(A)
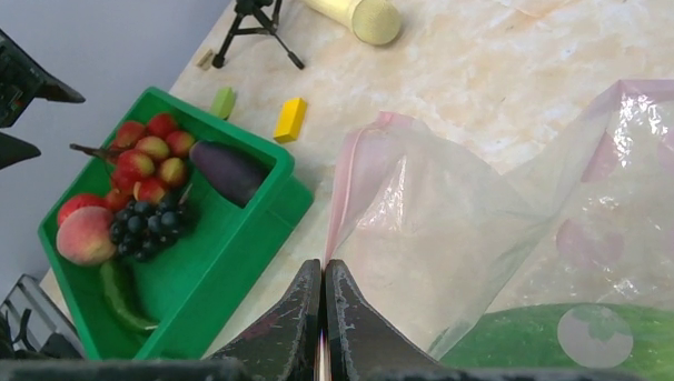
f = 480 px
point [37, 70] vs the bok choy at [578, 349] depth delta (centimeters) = 17.0
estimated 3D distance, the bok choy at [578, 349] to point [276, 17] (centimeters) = 55.7
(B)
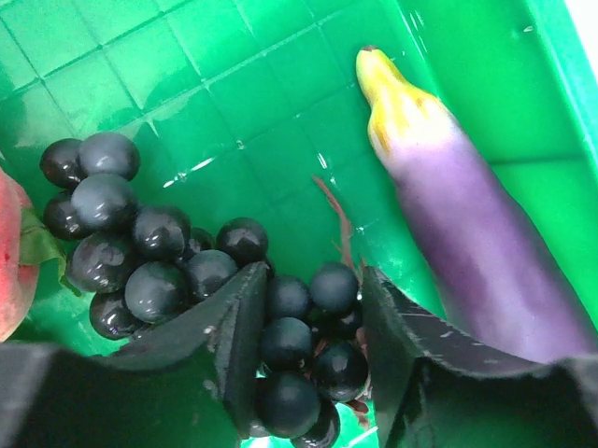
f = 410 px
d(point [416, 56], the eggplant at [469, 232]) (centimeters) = 7.4
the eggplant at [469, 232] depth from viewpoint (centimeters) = 13.7
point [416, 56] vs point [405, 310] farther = point [416, 56]
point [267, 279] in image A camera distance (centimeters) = 42.6
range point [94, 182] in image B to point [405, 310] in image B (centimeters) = 9.5
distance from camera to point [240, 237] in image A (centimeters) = 39.5
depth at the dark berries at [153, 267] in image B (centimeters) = 11.9
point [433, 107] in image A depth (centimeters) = 42.3
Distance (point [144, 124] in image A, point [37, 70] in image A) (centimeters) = 25.6
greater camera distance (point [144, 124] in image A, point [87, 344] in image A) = point [144, 124] in image A
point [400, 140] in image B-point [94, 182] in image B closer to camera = point [94, 182] in image B
